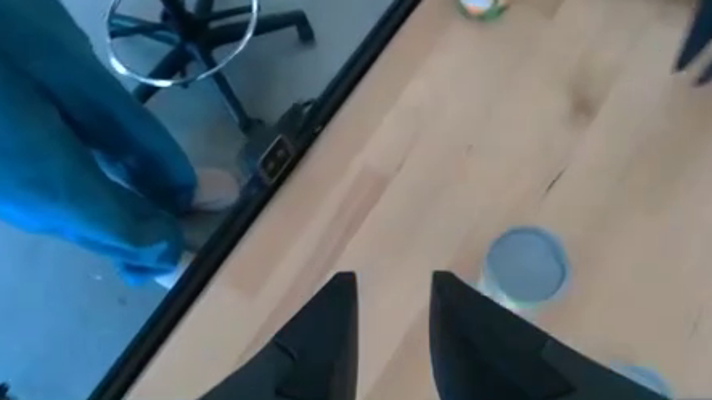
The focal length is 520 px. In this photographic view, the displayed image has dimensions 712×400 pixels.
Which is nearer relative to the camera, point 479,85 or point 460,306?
point 460,306

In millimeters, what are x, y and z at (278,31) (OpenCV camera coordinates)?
(-244, -529, 1618)

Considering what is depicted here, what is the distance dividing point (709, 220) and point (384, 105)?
33.8 cm

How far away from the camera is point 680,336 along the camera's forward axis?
452 mm

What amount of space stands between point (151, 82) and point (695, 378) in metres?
1.41

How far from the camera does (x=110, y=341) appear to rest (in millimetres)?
1299

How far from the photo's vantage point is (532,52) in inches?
22.77

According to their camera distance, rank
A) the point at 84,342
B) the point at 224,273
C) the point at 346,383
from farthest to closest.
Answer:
the point at 84,342 → the point at 224,273 → the point at 346,383

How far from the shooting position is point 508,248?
0.41m

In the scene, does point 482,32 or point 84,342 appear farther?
point 84,342

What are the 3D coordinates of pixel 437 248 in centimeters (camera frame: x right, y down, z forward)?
(7.9, 4.7, 50.6)

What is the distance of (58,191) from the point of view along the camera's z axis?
829mm

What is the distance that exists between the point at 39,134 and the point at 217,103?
2.673 ft

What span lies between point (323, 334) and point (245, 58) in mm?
1627

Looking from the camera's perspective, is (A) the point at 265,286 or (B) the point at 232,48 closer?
(A) the point at 265,286

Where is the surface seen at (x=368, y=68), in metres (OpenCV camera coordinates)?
(0.014, -0.153, 0.601)

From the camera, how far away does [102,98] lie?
914 mm

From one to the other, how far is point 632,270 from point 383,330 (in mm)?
237

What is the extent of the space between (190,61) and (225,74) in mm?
109

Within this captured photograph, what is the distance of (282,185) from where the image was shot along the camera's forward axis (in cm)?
55.2

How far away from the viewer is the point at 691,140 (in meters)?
0.52

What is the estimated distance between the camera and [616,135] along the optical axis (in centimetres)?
52.9

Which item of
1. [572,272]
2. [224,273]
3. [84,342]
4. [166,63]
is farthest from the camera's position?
[166,63]
